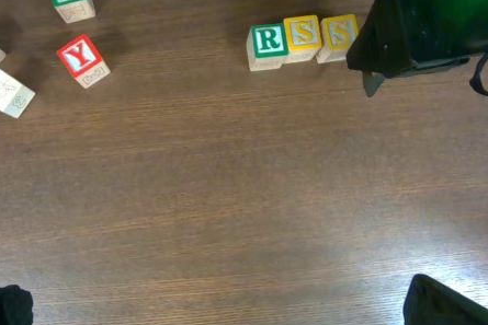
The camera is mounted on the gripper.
Q: If the gripper drifted off the yellow-faced wooden cube at x=303, y=35 and ended up over the red-edged cube at x=79, y=55, which way did it drift, left or right?
A: left
Q: Two claims: the yellow-faced wooden cube at x=303, y=35 is to the left of the red-edged cube at x=79, y=55, or the yellow-faced wooden cube at x=303, y=35 is to the right of the red-edged cube at x=79, y=55, from the camera's view. Which direction appears in the true claim: right or left?
A: right
